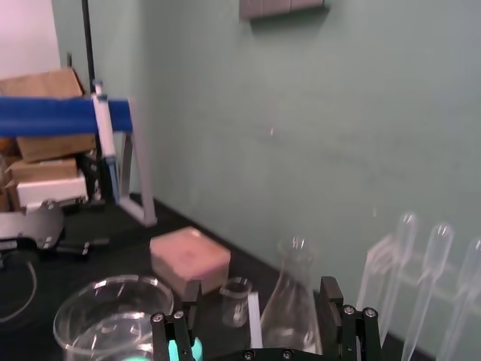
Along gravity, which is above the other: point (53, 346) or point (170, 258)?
point (170, 258)
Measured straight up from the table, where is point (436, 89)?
32.8 cm
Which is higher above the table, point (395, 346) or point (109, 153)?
point (109, 153)
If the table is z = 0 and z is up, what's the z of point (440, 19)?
44.4 cm
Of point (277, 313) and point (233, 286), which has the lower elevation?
point (233, 286)
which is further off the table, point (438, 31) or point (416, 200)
point (438, 31)
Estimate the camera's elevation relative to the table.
30.8 cm
